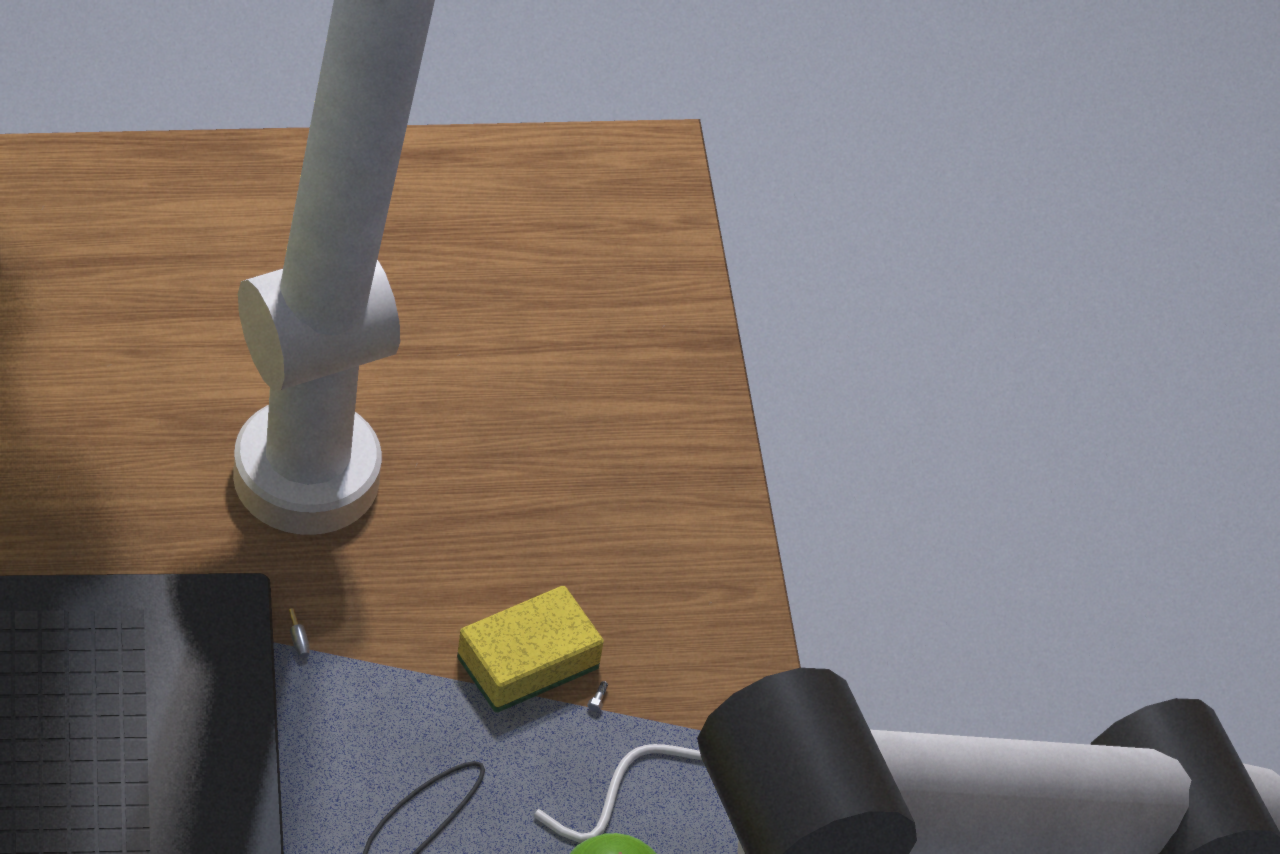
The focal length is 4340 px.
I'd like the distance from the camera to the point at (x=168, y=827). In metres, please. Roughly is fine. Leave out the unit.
3.0
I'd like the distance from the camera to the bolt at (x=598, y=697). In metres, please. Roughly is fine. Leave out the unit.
3.1
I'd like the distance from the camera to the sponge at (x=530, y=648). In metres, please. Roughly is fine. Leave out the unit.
3.1
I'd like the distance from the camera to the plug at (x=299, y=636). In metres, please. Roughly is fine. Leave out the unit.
3.1
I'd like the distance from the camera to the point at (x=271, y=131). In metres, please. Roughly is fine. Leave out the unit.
3.5
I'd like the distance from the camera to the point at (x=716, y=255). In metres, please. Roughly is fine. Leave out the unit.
3.4
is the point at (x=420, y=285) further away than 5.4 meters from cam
No.
